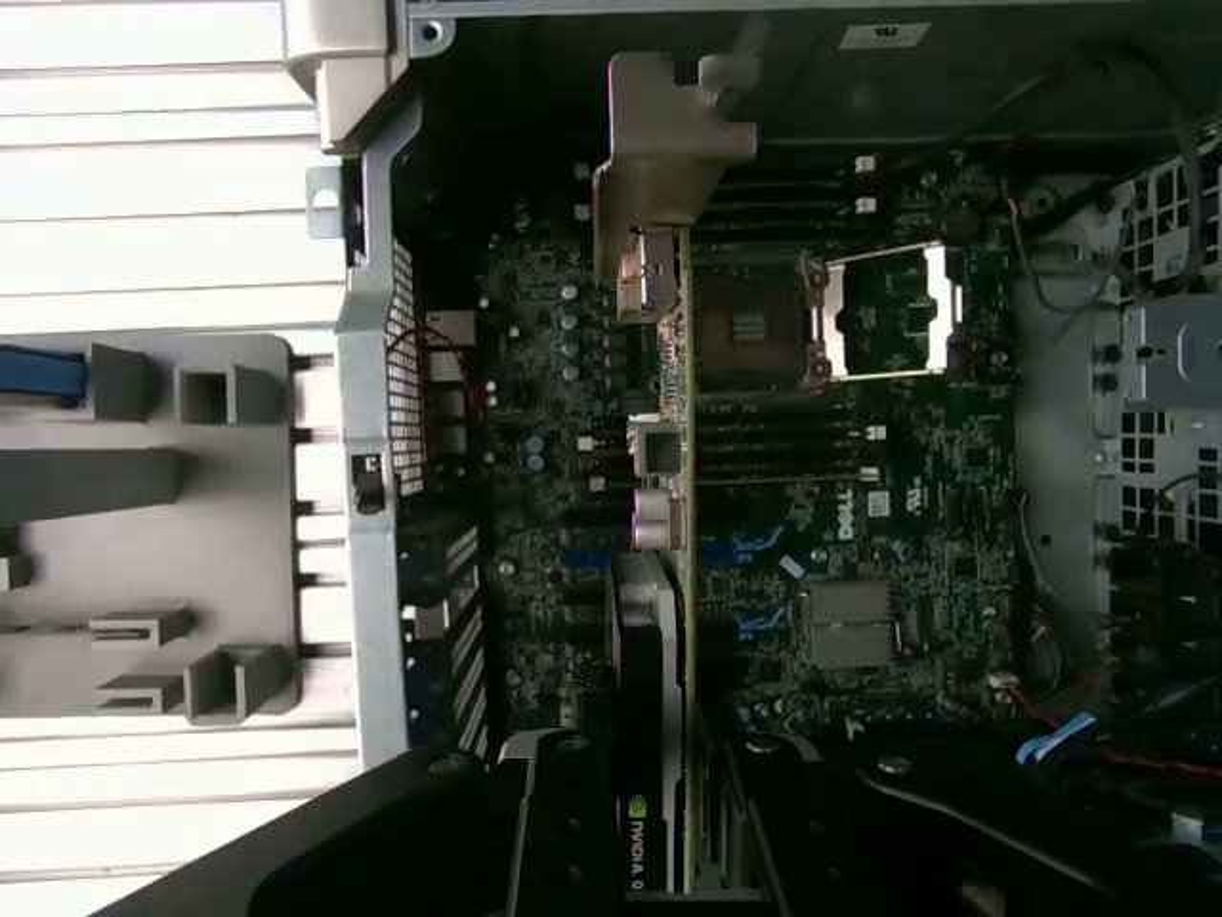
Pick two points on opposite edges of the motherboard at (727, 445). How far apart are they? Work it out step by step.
Actual size ≈ 28.5 cm
Opposite edges: (475, 449), (1012, 442)
Apparent size = √((1012 - 475)² + (449 - 442)²) = 537 px
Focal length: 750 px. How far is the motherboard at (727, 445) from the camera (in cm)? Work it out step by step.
Distance from the camera = focal length · actual size / apparent size = 750 · 28.5 / 537 = 39.8 cm
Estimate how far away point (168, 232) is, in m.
0.404
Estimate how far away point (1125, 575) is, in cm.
34.8
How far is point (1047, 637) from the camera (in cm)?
40.1
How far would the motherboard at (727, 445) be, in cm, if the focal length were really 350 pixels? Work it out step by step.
Distance from the camera = focal length · actual size / apparent size = 350 · 28.5 / 537 = 18.6 cm
